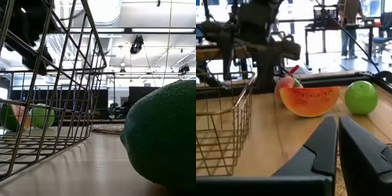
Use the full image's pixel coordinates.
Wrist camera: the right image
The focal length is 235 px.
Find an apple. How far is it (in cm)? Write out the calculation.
Pixel: (361, 96)
Edges: (344, 98), (377, 98)
Apparent span = 377 - 344 = 33 px
Physical span: about 7.7 cm
Distance = focal length * physical span / apparent span = 235 * 7.7 / 33 = 54.8 cm
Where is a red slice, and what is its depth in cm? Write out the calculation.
Pixel: (309, 100)
Edges: (281, 100), (336, 102)
Apparent span = sqrt((336 - 281)^2 + (102 - 100)^2) = 55 px
Physical span: about 13.1 cm
Distance = focal length * physical span / apparent span = 235 * 13.1 / 55 = 56.0 cm
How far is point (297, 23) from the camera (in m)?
4.520
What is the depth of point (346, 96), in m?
0.573
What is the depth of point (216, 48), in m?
1.747
